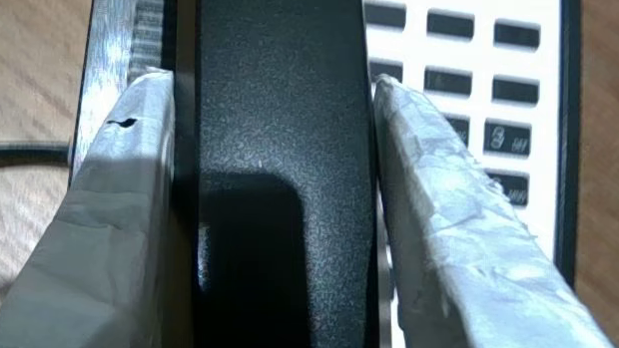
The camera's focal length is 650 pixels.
Question: Do you think pixel x=551, y=331 or the phone handset located at x=270, y=59 is closer to the camera? Answer in a sentence.
Answer: Of pixel x=551, y=331 and the phone handset located at x=270, y=59, the camera is closer to pixel x=551, y=331.

Question: How far is the phone handset located at x=270, y=59 located from pixel x=117, y=174? Answer in a sentence.
Answer: From the phone handset located at x=270, y=59 to pixel x=117, y=174 it is 1.3 inches.

Question: Is pixel x=95, y=227 in excess of 4.1 inches from the lens?
Answer: No.

